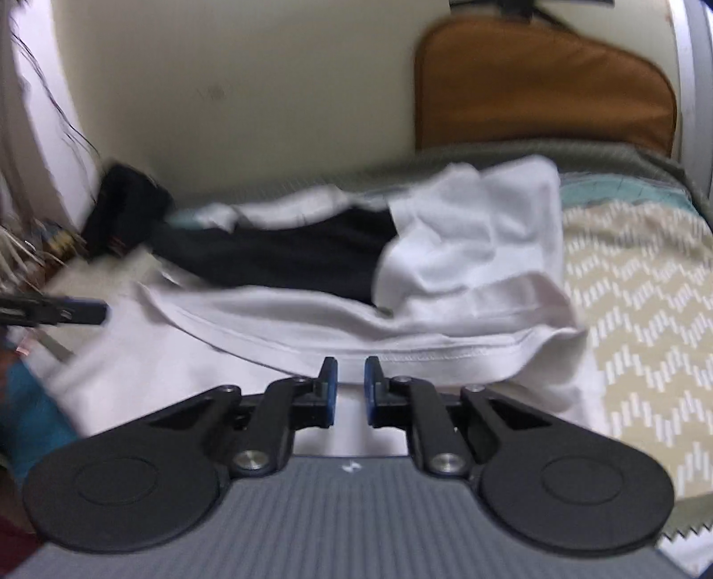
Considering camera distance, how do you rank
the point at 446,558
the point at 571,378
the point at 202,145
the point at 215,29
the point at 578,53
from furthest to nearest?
the point at 202,145
the point at 215,29
the point at 578,53
the point at 571,378
the point at 446,558

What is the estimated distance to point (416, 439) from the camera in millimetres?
66

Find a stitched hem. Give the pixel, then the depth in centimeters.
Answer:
[446, 356], 15.4 centimeters

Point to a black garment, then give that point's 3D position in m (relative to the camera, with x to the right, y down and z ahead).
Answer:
(285,254), at (-0.064, -0.036, 0.288)

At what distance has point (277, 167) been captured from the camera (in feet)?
1.828

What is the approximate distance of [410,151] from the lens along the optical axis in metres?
0.459

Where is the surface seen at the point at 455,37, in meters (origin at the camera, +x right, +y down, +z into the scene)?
(0.126, -0.334, 0.320)

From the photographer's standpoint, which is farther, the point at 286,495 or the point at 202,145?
the point at 202,145

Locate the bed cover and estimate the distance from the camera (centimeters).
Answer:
[637, 285], 18.2 centimeters

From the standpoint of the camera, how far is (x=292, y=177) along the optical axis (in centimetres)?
55.9

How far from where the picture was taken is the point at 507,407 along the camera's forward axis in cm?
7.7

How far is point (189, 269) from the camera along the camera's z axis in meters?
0.294

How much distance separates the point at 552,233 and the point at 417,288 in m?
0.144

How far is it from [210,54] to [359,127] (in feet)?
1.086

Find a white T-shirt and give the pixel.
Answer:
(276,330)

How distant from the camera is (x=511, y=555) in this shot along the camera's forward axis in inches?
1.33

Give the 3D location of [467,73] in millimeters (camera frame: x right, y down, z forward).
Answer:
(142, -287, 343)

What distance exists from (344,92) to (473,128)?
7.85 inches

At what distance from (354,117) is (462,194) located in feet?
0.861

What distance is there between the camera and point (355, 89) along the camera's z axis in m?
0.426

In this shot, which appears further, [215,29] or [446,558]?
[215,29]
